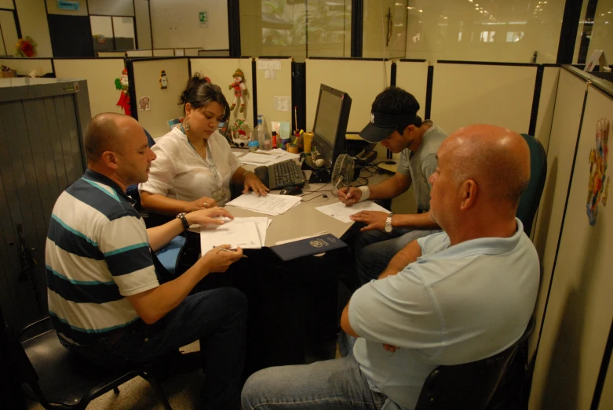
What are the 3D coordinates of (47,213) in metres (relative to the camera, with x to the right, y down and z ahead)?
(-1.15, 0.04, 1.92)

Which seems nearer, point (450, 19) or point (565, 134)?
point (565, 134)

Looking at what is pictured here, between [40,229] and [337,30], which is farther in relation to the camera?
[337,30]

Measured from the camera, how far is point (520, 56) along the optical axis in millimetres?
4648

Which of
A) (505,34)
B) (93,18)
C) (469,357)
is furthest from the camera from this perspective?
(93,18)

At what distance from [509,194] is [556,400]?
777 millimetres

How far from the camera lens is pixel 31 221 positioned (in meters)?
1.84

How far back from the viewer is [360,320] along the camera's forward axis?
39.8 inches

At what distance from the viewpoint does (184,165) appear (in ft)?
7.12

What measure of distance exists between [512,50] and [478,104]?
267cm

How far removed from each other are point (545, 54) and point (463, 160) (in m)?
4.40

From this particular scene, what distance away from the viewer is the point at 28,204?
1813mm

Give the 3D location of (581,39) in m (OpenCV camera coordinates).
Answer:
(2.62, -1.58, 4.12)

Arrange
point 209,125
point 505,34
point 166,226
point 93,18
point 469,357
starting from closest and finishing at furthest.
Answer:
point 469,357, point 166,226, point 209,125, point 505,34, point 93,18

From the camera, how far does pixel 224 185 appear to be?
2.38 meters

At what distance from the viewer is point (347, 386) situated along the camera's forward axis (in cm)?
120

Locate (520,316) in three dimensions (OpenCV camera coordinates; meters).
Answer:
(0.46, 0.24, 0.93)

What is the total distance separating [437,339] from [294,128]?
2554 mm

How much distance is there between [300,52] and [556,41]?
2736 mm

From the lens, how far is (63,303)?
52.4 inches

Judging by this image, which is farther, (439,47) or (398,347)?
(439,47)

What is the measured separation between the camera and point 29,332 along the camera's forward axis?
1.85 meters

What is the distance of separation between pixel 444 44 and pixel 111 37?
576 centimetres
